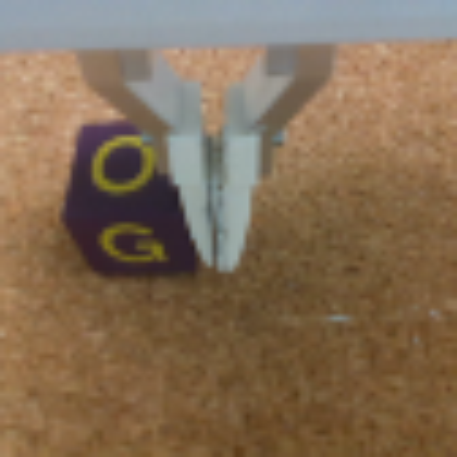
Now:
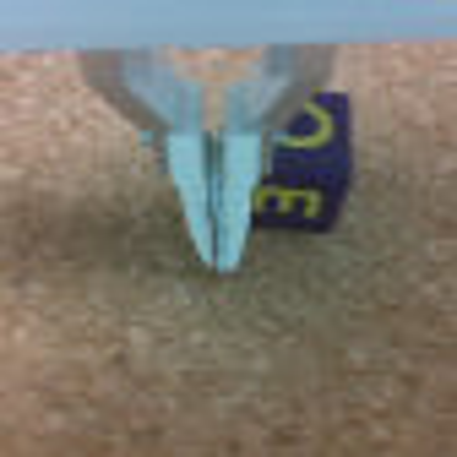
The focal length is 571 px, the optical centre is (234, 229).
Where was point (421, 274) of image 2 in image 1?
[89, 315]
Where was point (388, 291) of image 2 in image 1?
[47, 333]
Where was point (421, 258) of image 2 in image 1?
[96, 298]
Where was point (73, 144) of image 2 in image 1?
out of view
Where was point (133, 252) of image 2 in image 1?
out of view
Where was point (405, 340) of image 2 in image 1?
[44, 387]
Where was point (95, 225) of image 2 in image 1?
out of view
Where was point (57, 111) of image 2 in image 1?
out of view
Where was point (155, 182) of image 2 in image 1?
out of view
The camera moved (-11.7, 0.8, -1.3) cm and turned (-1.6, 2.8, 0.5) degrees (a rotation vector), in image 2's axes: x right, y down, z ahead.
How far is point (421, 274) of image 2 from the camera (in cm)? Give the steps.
Same point in image 1: (89, 315)
Lens distortion: small
Without the rotation = (89, 315) rotated by (1.6, -2.8, -0.5) degrees = (60, 301)
Parallax in x = 60 - 421 = -361 px
Pixels from centre = 60 - 234 = -174 px
Depth = (focal length × move right - pixels from centre × move ahead) / parallax = (571 × (-11.7) - (-174) × (-1.3)) / (-361) = (-6680.7 - 226.2) / (-361) = -6906.9 / (-361) = 19.1 cm
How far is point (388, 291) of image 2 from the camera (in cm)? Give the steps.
Same point in image 1: (47, 333)
Lens distortion: small
Without the rotation = (47, 333) rotated by (1.6, -2.8, -0.5) degrees = (17, 320)
Parallax in x = 17 - 388 = -371 px
Pixels from centre = 17 - 234 = -217 px
Depth = (focal length × move right - pixels from centre × move ahead) / parallax = (571 × (-11.7) - (-217) × (-1.3)) / (-371) = (-6680.7 - 282.1) / (-371) = -6962.8 / (-371) = 18.8 cm
